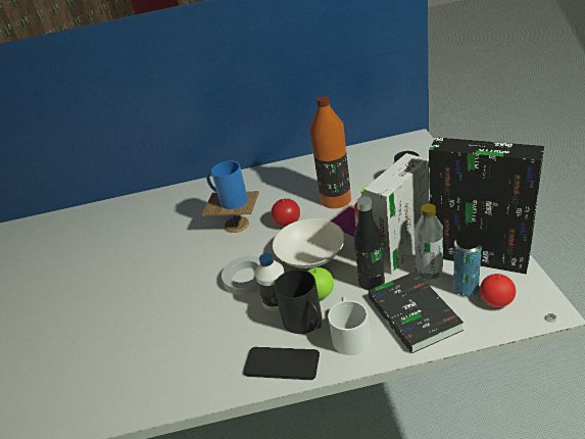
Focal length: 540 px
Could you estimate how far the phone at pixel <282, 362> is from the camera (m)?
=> 1.105 meters
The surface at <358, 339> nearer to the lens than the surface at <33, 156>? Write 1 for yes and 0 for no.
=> 1
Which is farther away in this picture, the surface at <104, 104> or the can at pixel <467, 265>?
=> the surface at <104, 104>
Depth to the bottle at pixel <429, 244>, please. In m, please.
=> 1.179 meters
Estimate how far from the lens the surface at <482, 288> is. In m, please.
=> 1.132 meters
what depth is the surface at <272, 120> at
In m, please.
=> 1.683 meters
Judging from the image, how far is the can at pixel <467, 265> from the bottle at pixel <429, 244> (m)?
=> 0.094 meters
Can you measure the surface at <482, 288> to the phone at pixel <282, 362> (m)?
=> 0.440 meters
